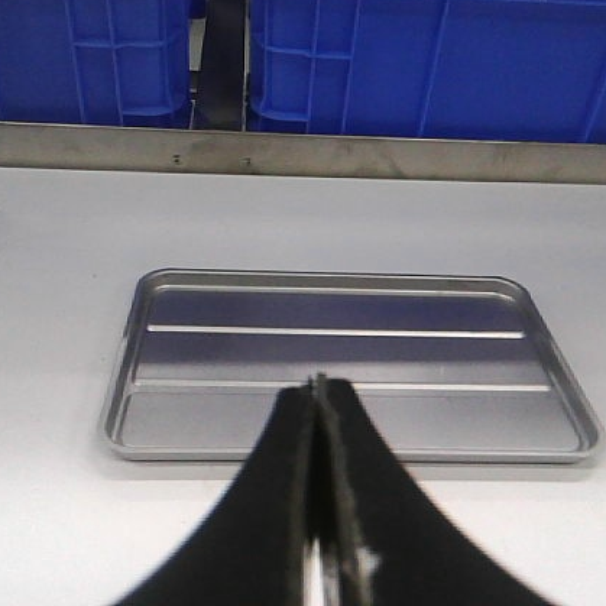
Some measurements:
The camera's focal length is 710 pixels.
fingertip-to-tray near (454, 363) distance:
28.7 centimetres.
